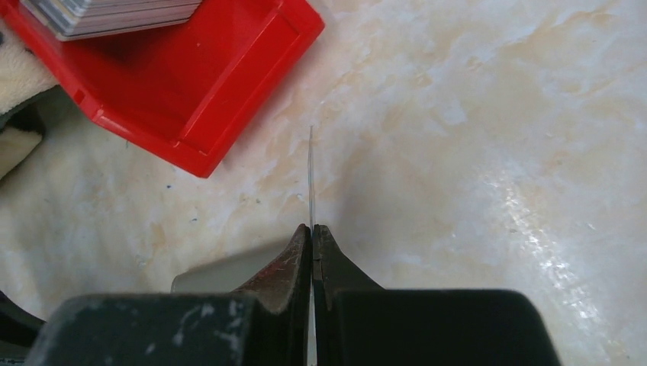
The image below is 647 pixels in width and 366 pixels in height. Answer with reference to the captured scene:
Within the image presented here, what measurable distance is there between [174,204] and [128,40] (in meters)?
0.139

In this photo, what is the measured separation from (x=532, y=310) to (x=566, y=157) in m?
0.176

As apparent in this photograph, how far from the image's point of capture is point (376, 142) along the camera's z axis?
20.2 cm

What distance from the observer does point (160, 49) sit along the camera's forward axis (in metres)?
0.254

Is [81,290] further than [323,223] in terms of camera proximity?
Yes

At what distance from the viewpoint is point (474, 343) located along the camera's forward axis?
0.101ft

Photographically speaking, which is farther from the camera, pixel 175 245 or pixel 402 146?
pixel 175 245

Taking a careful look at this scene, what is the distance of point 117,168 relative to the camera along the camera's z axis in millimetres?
265

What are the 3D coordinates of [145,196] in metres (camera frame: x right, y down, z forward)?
(-0.138, 0.009, 0.254)

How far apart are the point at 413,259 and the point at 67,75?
216 millimetres

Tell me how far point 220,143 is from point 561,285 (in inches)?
7.98

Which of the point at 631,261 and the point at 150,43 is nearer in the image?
the point at 631,261

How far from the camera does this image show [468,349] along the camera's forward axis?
3.0 centimetres

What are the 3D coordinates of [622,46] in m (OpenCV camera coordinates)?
(0.153, -0.071, 0.167)

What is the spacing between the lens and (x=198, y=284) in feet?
0.747

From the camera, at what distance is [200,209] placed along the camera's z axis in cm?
23.7

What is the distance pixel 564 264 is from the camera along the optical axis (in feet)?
0.550
